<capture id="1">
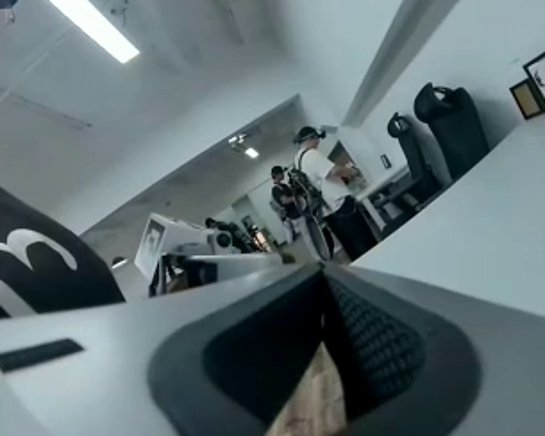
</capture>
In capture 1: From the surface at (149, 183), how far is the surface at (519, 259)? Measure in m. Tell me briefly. About 3.625 m, straight-line.
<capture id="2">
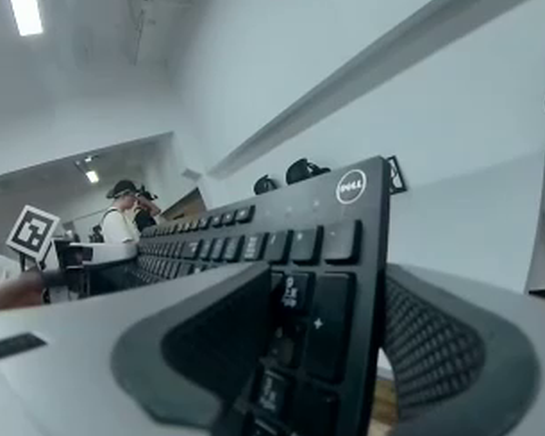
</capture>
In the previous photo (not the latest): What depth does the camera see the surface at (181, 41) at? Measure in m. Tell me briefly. 2.662 m or so.
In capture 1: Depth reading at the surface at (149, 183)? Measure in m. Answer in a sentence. The depth is 3.372 m.
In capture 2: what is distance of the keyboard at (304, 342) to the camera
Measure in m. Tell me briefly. 0.116 m or so.
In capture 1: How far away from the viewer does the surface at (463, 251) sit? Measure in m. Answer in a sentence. It's about 0.469 m away.
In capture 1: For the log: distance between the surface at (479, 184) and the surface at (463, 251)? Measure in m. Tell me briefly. Straight line: 0.335 m.
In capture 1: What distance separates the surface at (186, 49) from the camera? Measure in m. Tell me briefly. Somewhere near 2.821 m.
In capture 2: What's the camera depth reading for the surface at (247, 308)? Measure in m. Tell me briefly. Approximately 0.113 m.
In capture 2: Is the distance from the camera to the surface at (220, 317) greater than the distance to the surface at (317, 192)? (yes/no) No
